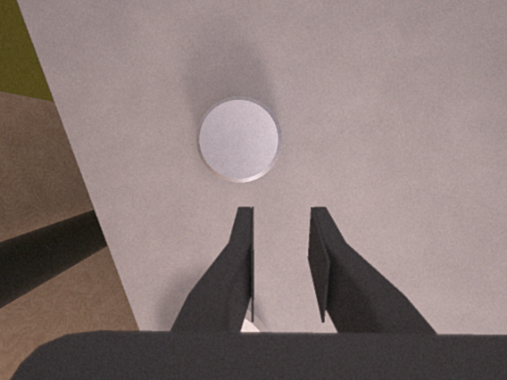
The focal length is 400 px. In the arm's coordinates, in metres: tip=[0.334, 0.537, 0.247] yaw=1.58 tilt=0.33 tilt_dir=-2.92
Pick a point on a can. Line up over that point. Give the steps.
Can: at (239, 139)
Going straight down, the gripper lands at: (280, 173)
Error right in the picture: about -0.041 m
Error up in the picture: about 0.035 m
Picture right, in the arm's axes = (cos(yaw), sin(yaw)) = (cos(1.58), sin(1.58)) = (-0.009, 1.000)
Picture up, in the arm's axes = (-sin(yaw), cos(yaw)) = (-1.000, -0.009)
Move = error right * picture right + error up * picture up = -0.041 * (-0.009, 1.000) + 0.035 * (-1.000, -0.009) = (-0.035, -0.041) m
Target = tip + move = (0.334, 0.537) + (-0.035, -0.041) = (0.299, 0.496) m
Length of the move = sqrt((-0.035)^2 + (-0.041)^2) = 0.054 m
Lined up before moving (within 0.02 m)? 0.054 >= 0.02, so no
